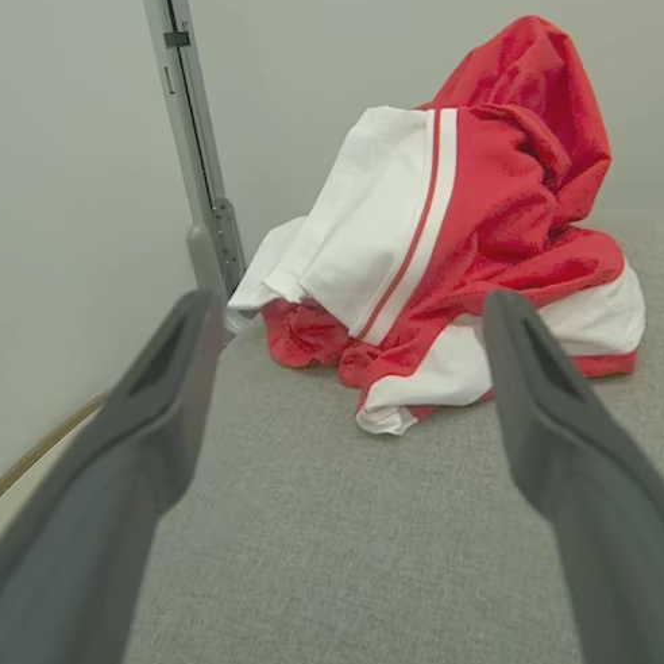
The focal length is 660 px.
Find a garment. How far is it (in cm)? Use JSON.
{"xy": [464, 178], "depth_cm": 36.5}
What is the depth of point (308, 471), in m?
0.319
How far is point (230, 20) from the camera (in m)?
0.901
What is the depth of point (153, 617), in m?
0.270
